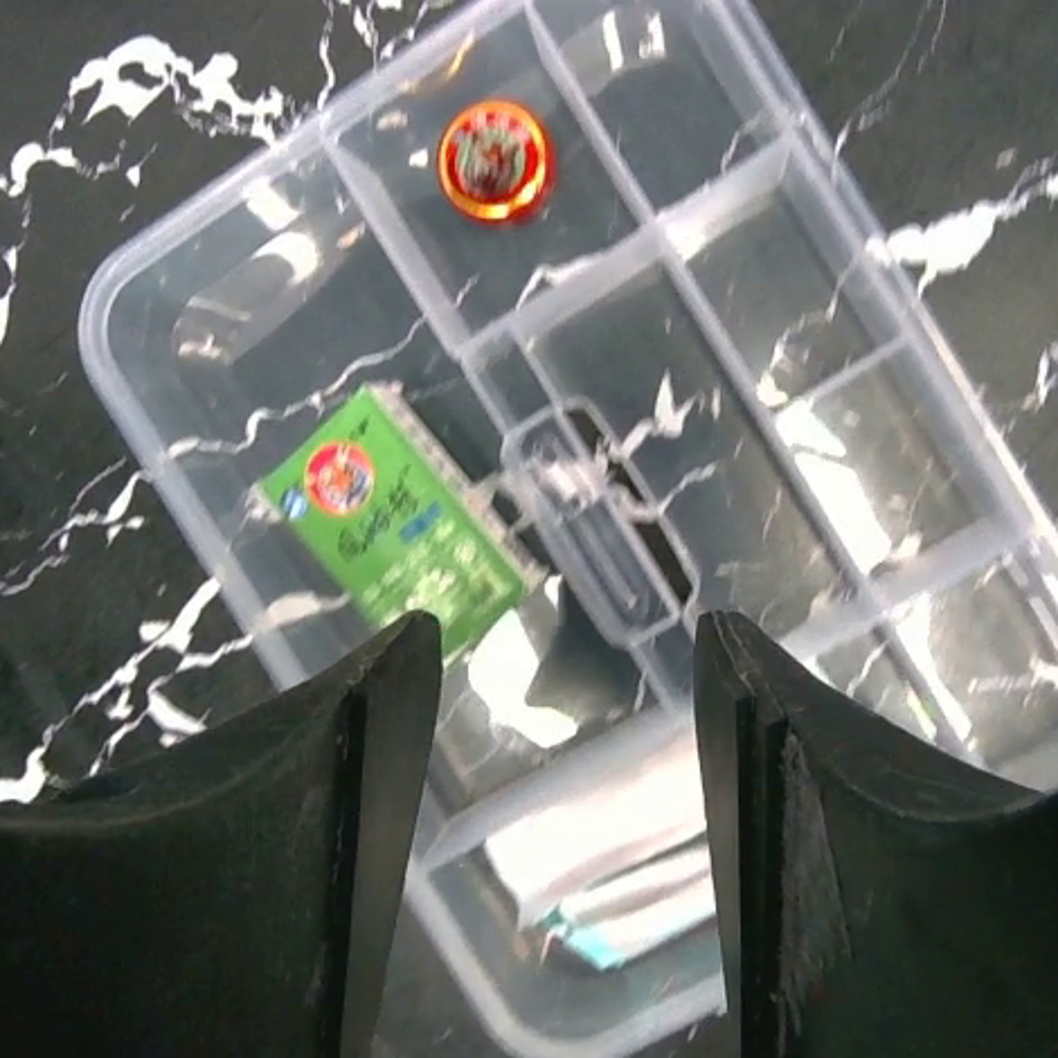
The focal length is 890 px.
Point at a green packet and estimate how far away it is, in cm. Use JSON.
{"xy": [392, 525], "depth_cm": 18.6}
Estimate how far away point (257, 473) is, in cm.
21.4
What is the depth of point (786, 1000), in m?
0.081
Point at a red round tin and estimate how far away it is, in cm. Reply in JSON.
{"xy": [494, 154], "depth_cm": 19.2}
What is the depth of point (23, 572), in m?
0.223
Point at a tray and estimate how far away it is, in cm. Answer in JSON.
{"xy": [118, 316], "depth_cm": 21.4}
